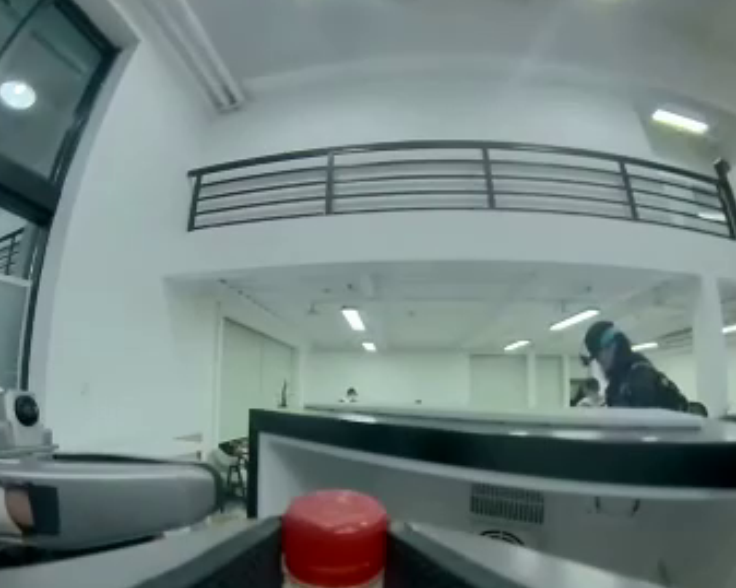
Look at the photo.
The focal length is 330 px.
How far does the camera sit from point 173,433 in meters?
The depth is 2.96 metres.
Point 132,370 and point 151,276: which is further from the camera?
I think point 151,276.
Please determine whether point 590,184 is closer to the camera than point 250,145.
yes
So how far away from us is point 405,81 in this picture in meters?
It's about 3.82 metres away.
What's the distance from my viewpoint to point 123,182 in meters?
2.54 metres.
I need the actual distance from point 250,145 to point 590,184, not the on-screen one. Measure in meters.
~3.78 metres
